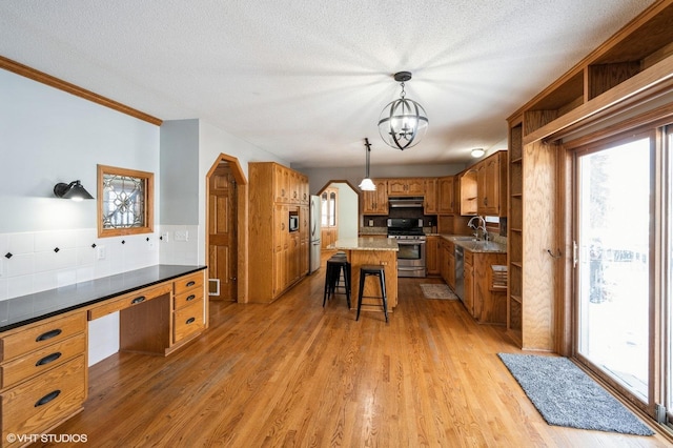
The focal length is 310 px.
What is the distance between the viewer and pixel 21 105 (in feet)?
7.61

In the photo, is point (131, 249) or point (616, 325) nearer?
point (616, 325)

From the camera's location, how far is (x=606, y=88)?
7.18 feet

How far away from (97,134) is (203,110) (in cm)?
100

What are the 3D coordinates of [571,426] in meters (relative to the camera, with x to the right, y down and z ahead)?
(1.53, 1.32, 2.02)

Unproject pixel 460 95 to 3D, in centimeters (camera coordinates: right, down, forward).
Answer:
(117, -122, 293)

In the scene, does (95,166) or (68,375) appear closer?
(68,375)

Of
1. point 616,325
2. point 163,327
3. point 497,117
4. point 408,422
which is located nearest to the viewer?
point 408,422

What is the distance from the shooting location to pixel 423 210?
7094mm

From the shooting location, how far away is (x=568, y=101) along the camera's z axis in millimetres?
2932

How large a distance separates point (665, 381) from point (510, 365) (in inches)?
39.9

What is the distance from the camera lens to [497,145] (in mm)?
5113

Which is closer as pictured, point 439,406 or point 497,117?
point 439,406

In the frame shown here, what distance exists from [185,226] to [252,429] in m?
2.46

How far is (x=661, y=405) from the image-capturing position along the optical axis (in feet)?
6.63

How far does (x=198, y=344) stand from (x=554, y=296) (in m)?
3.70

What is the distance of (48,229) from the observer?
2510 mm

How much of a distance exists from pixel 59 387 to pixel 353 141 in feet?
13.8

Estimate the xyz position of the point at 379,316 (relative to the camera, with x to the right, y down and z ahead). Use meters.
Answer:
(0.58, 1.26, 4.24)

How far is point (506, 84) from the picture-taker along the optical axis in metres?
2.69

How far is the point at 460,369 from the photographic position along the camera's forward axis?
9.14 ft

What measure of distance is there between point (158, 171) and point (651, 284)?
4.67 metres

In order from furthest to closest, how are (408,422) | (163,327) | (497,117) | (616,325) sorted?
(497,117), (163,327), (616,325), (408,422)
